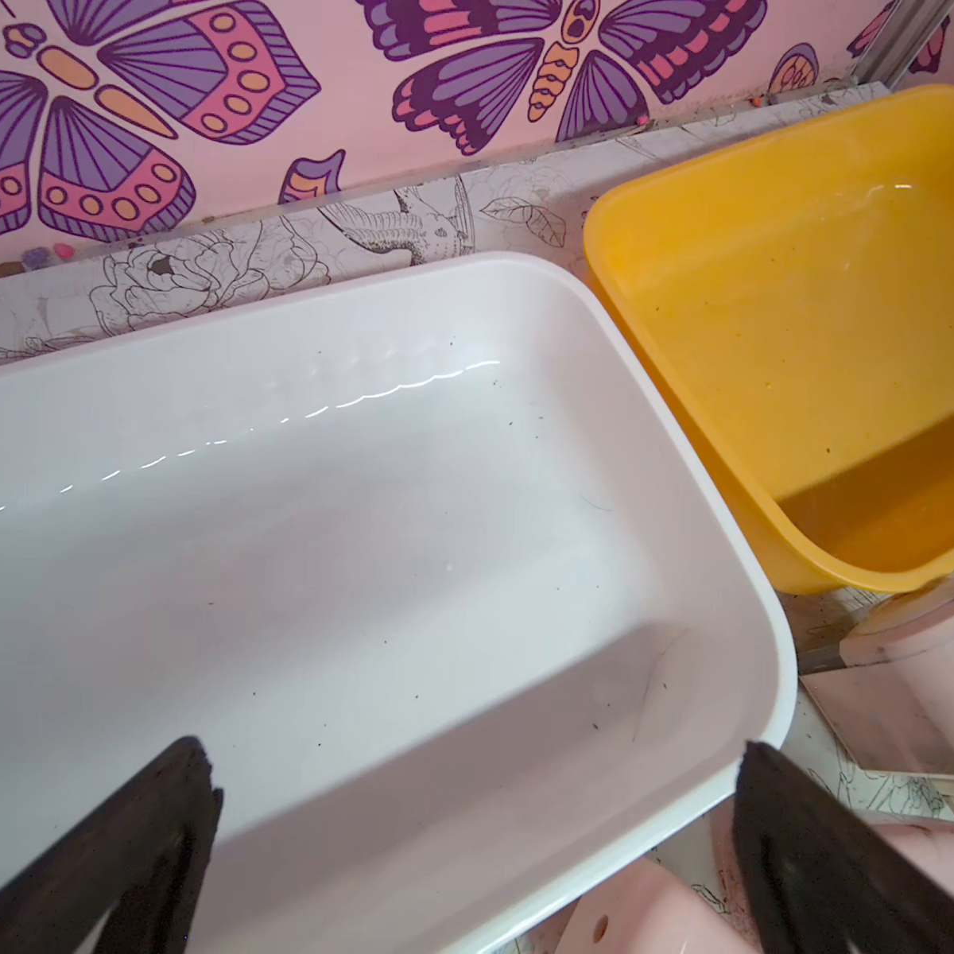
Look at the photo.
Q1. fingertips—the pink sharpener located at (942,685) distance?
a: 10.8 cm b: 20.7 cm
A1. b

